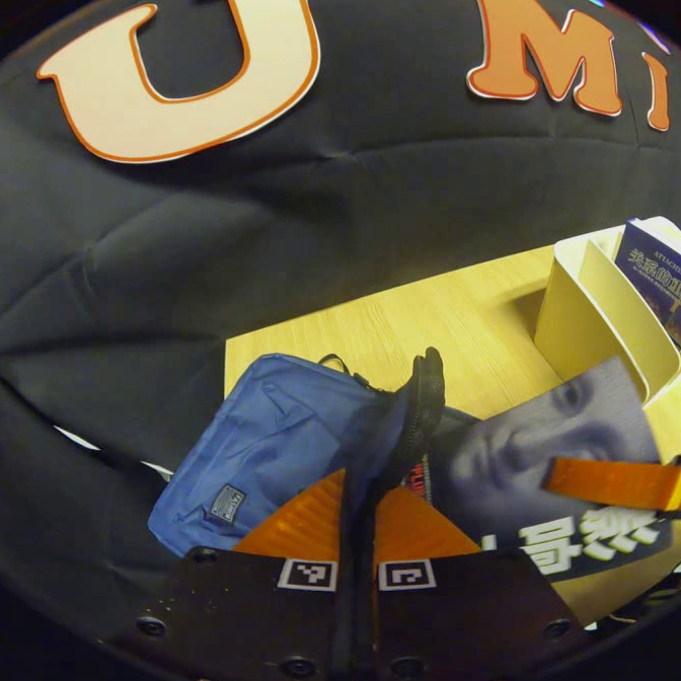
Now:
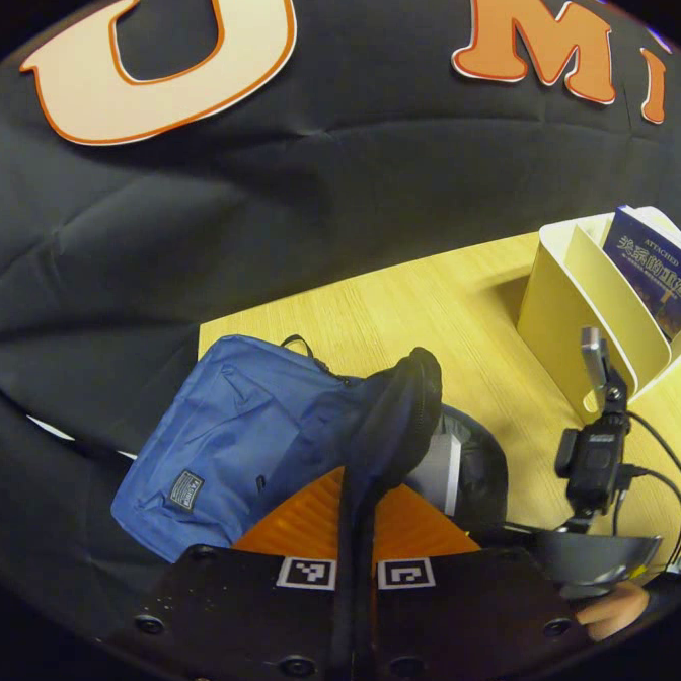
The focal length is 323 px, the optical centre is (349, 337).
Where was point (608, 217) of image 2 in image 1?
[619, 230]
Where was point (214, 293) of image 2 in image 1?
[242, 309]
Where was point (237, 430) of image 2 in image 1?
[279, 445]
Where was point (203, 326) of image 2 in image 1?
[228, 341]
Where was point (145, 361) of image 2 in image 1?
[172, 374]
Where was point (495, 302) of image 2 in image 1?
[512, 316]
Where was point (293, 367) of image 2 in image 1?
[333, 383]
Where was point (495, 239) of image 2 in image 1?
[511, 254]
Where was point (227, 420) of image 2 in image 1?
[268, 435]
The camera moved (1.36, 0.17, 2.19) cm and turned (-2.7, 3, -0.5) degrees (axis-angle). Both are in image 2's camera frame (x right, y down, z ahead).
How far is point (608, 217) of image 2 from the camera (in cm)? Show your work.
Match in image 1: (619, 230)
Lens distortion: too large to triangulate
Estimated depth ≈ 36.0 cm
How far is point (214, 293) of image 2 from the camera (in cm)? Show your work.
Match in image 1: (242, 309)
Lens distortion: too large to triangulate
Estimated depth ≈ 53.4 cm
